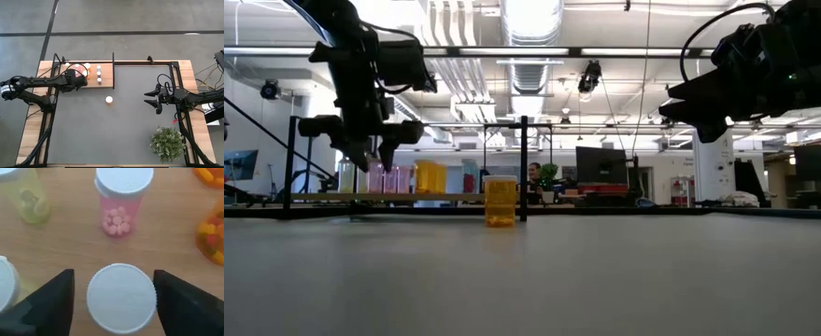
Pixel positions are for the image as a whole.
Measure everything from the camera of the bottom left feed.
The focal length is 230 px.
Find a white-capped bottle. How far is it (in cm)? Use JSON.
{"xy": [121, 298], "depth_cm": 8.7}
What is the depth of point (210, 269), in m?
0.155
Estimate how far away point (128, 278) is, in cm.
9.0
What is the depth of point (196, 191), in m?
0.176
